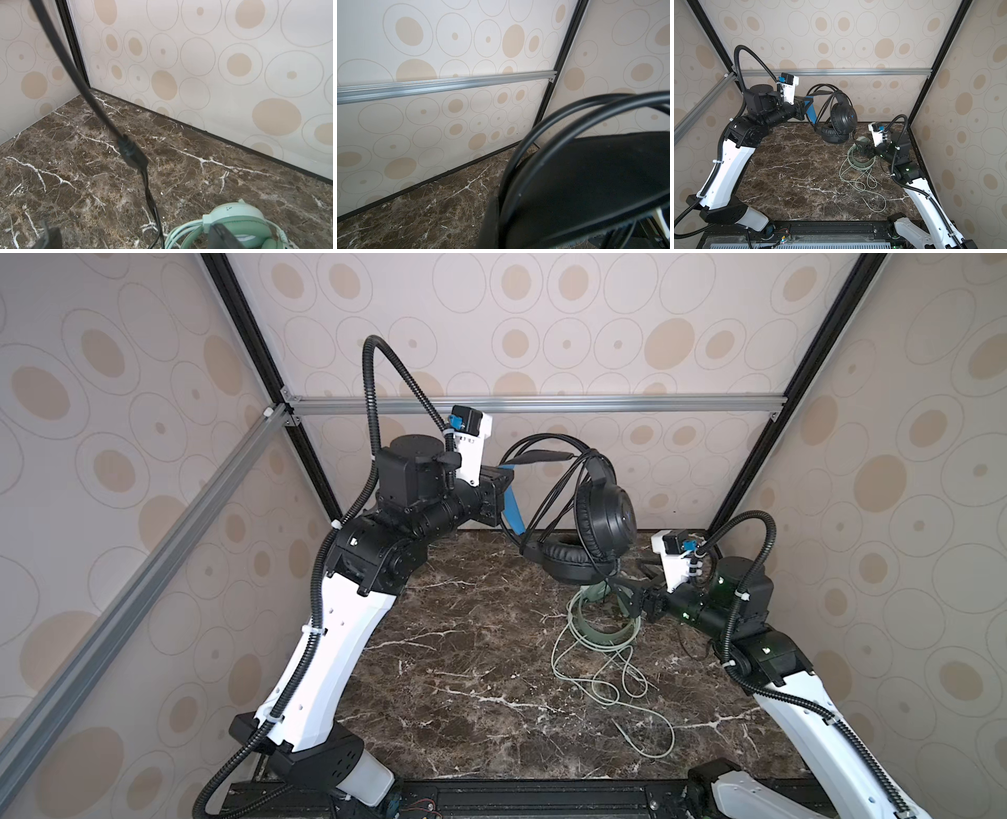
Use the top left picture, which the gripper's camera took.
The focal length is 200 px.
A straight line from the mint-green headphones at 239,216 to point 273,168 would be 9.8 in long.
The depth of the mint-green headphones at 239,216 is 14.1 in.
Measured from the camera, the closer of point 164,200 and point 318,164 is point 164,200.
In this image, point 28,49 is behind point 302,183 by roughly 5.5 in.
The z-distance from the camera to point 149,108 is 30.9 in.
